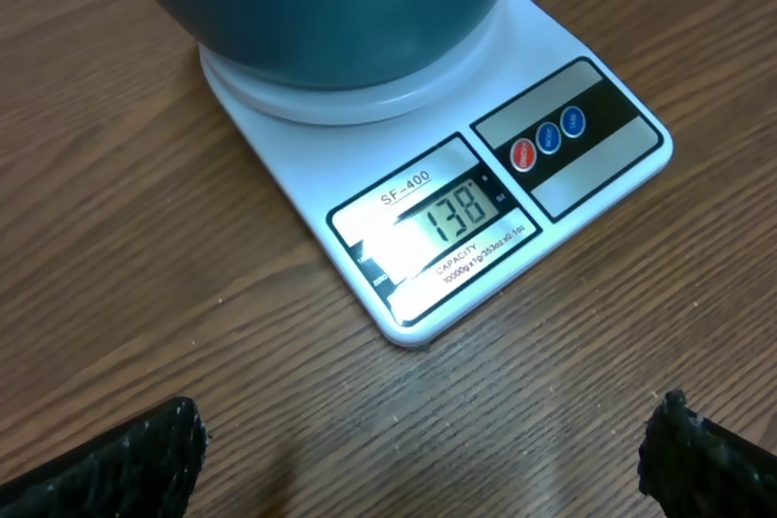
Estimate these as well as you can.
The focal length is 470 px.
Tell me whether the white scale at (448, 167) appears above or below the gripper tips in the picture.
Above

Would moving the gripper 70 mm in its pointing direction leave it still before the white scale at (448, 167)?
Yes

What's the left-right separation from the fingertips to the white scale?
Right by 7 mm

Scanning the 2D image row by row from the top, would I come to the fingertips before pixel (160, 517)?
Yes

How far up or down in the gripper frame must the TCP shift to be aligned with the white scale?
Up by 22 mm

